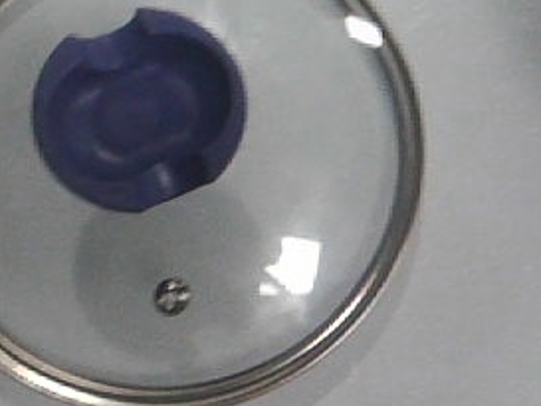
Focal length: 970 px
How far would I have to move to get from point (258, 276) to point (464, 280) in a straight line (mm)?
65 millimeters
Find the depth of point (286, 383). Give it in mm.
315 millimeters
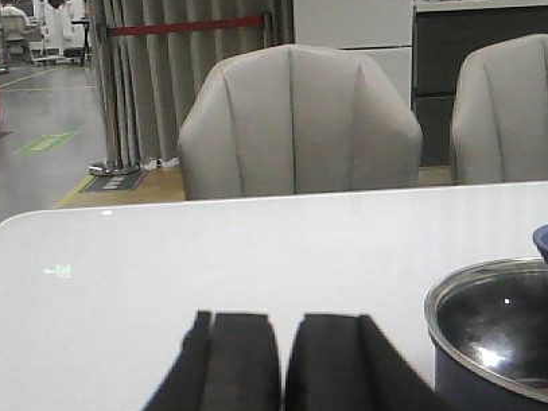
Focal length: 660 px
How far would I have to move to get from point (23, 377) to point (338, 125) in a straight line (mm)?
912 millimeters
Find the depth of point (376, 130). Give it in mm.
1264 millimeters
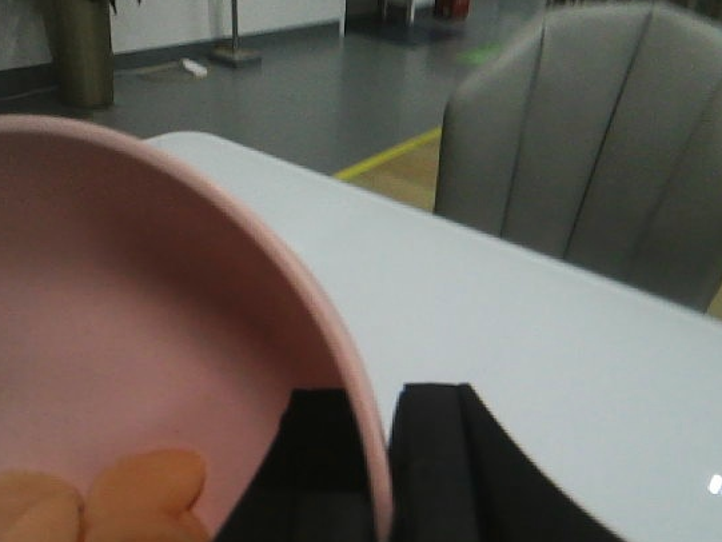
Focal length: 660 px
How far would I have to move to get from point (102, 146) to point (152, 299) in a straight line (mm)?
44 millimeters
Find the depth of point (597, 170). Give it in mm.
1017 millimeters
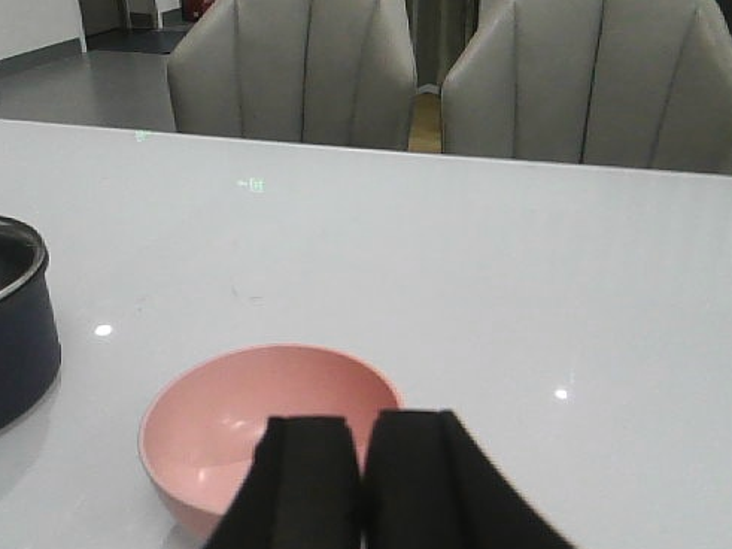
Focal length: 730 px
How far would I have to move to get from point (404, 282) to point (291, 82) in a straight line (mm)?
862 millimeters
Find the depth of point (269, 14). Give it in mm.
1347 millimeters
